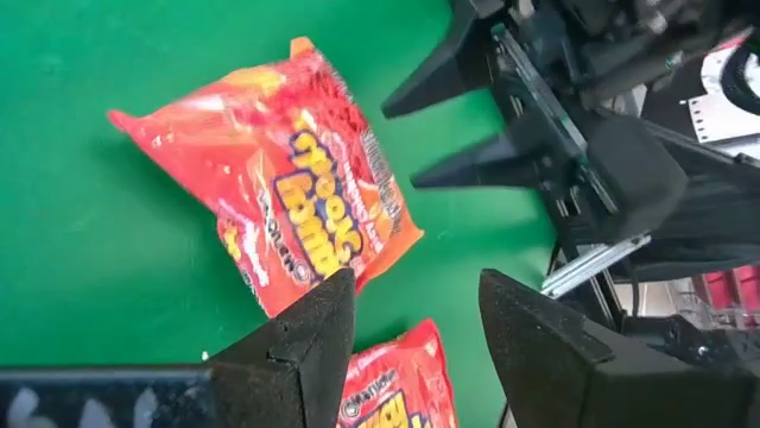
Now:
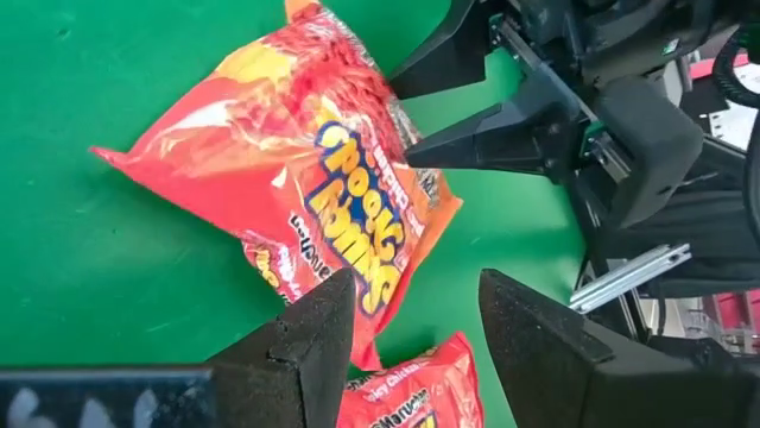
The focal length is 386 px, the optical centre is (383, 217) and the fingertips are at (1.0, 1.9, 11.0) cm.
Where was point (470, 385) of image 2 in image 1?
[438, 366]
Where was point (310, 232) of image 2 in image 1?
[275, 211]
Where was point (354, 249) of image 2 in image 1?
[312, 239]
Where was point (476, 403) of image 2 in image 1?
[444, 382]
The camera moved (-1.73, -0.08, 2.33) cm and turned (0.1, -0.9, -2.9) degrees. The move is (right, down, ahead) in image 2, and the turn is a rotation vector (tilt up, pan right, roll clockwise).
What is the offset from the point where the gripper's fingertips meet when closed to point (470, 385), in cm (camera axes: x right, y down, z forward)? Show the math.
In image 1: (438, 366)
Lens distortion: small
Corrected for the turn = (438, 366) rotated by (-0.1, 0.9, 2.9) degrees = (437, 370)
Shift in x = 437 - 470 = -33 px
Pixels from centre = 437 - 383 = 54 px
Depth = (focal length * move right - pixels from centre * move ahead) / shift = (386 * (-1.73) - 54 * 2.33) / (-33) = (-667.78 - 125.82) / (-33) = -793.6 / (-33) = 24.0 cm
Right of the camera = (x - centre x) * depth / focal length = (470 - 383) * 24.0 / 386 = 5.4 cm
Down from the camera = (y - centre y) * depth / focal length = (385 - 217) * 24.0 / 386 = 10.4 cm
Offset = (right, down, depth) - fingertips = (5.4, 10.4, 24.0) - (1.0, 1.9, 11.0) = (4.4, 8.5, 13.0) cm
If I closed now, would that point be between the fingertips? no
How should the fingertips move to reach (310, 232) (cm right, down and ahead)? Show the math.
In image 1: (275, 211)
Lens distortion: small
Corrected for the turn = (275, 211) rotated by (-0.1, 0.9, 2.9) degrees = (282, 206)
Shift in x = 282 - 310 = -28 px
Pixels from centre = 282 - 383 = -101 px
Depth = (focal length * move right - pixels from centre * move ahead) / shift = (386 * (-1.73) - (-101) * 2.33) / (-28) = (-667.78 - (-235.33)) / (-28) = -432.45 / (-28) = 15.4 cm
Right of the camera = (x - centre x) * depth / focal length = (310 - 383) * 15.4 / 386 = -2.9 cm
Down from the camera = (y - centre y) * depth / focal length = (232 - 217) * 15.4 / 386 = 0.6 cm
Offset = (right, down, depth) - fingertips = (-2.9, 0.6, 15.4) - (1.0, 1.9, 11.0) = (-3.9, -1.3, 4.4) cm
If I closed now, would that point be between the fingertips? no
